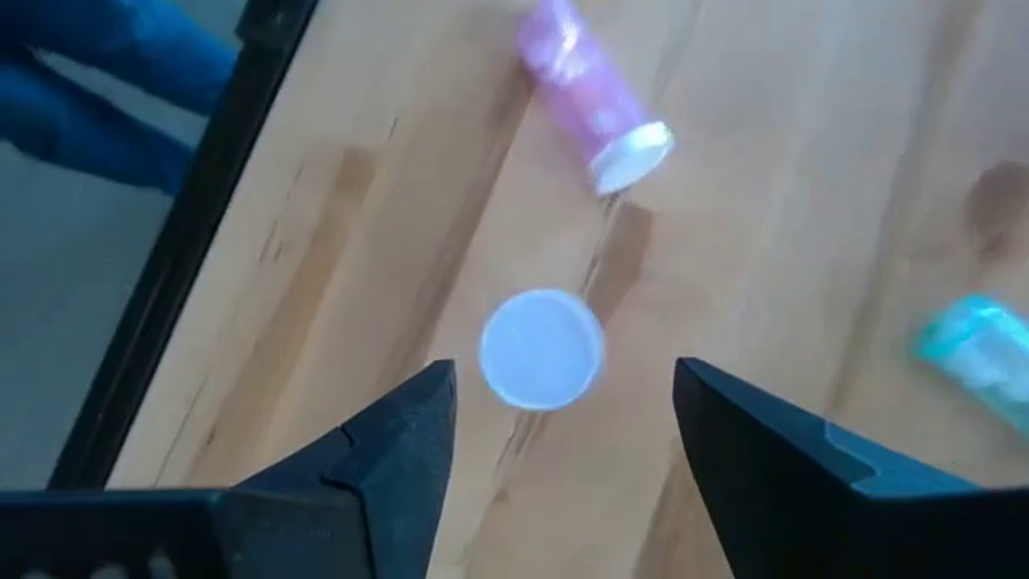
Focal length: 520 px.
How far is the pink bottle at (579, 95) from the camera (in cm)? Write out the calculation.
Physical size ≈ 2.5 cm
Edges: (551, 112), (617, 74)
Size in the image = √((617 - 551)² + (112 - 74)²) = 76 px
Depth = focal length · physical size / size in the image = 520 · 2.5 / 76 = 17.1 cm
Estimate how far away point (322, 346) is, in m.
0.18
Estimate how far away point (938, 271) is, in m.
0.16
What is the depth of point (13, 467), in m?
1.05
